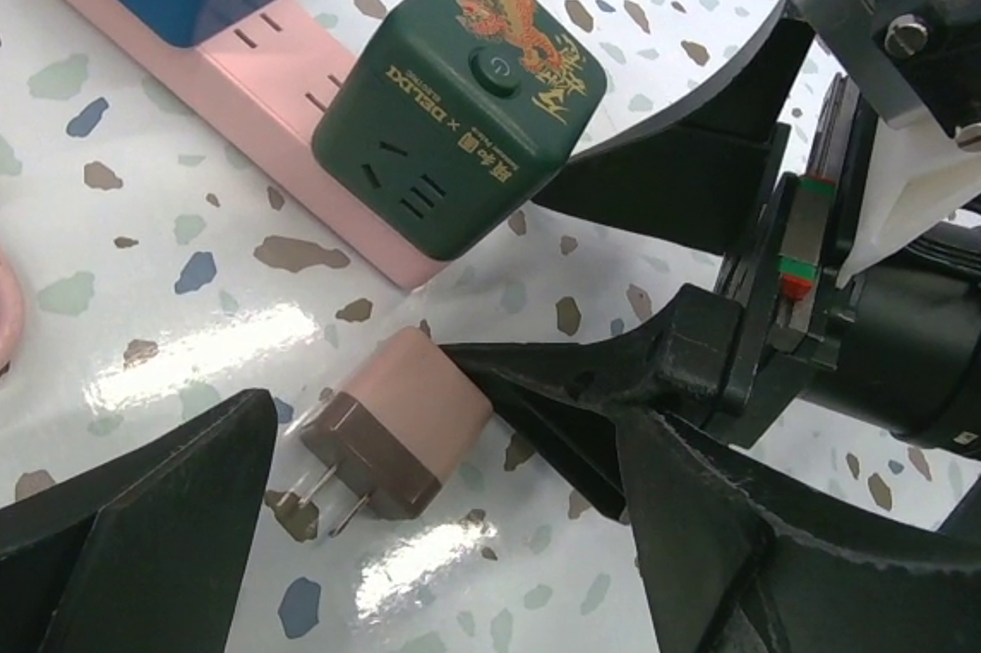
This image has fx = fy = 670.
Operator: Viewed from the camera, which direction does the pink power strip located at <246, 64> move if it trades places with the green cube socket located at <460, 98>: left or right?
Robot: Right.
Operator: If a spotlight sweeping sideways lit the pink power strip located at <246, 64> first and then the green cube socket located at <460, 98>, which way was it moving, right or left?
Robot: Right.
Operator: Turn the image a quarter turn anticlockwise: which of the green cube socket located at <460, 98> or the plug located at <391, 441> is then nearer the right-hand edge?
Robot: The plug.
